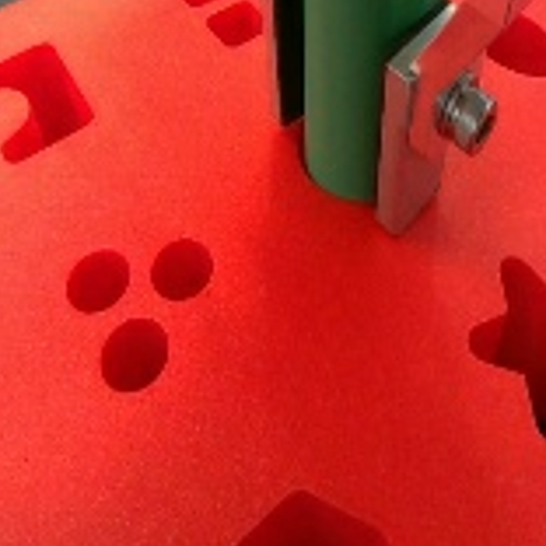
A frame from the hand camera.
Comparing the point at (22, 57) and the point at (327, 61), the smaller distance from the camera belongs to the point at (327, 61).
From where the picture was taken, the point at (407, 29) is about 11.6 cm away.
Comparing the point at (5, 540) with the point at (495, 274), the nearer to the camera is the point at (5, 540).
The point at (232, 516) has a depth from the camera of 10.5 cm.
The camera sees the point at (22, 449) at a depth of 11.5 cm.
